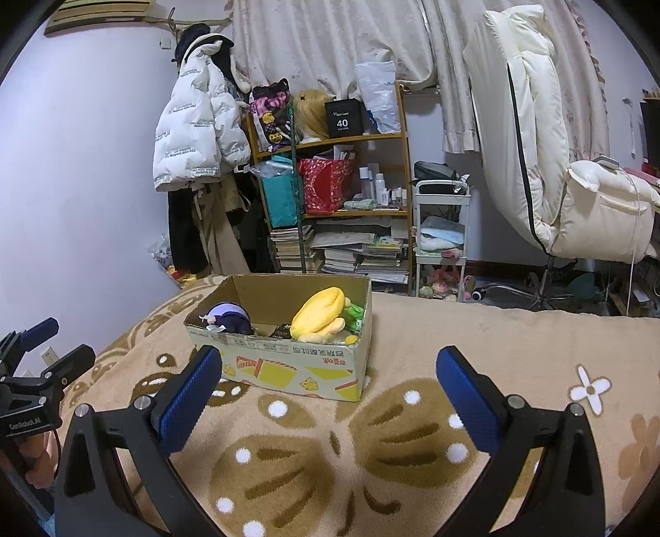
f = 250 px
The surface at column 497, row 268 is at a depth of 1173 millimeters.
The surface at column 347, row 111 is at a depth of 884 millimeters.
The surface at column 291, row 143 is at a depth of 986 millimeters.
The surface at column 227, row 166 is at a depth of 1007 millimeters.
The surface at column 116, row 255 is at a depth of 965 millimeters.
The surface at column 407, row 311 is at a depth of 459 millimeters.
